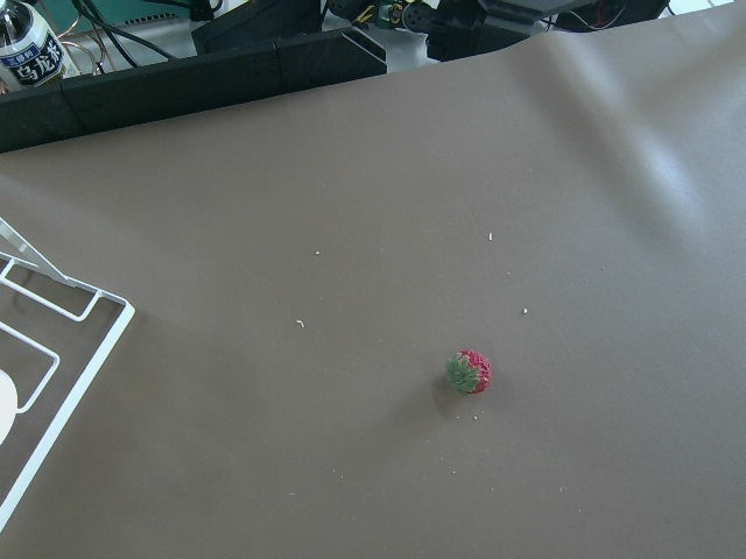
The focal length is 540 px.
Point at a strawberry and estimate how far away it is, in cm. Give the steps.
Position in the image: (470, 369)
Edges: (468, 349), (468, 393)
Apparent size = 393 - 349 = 44 px
Real size ≈ 3.0 cm
Distance from the camera = focal length · real size / apparent size = 540 · 3.0 / 44 = 36.8 cm
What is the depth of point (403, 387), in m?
0.400
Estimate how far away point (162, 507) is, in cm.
35.9
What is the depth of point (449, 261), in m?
0.447
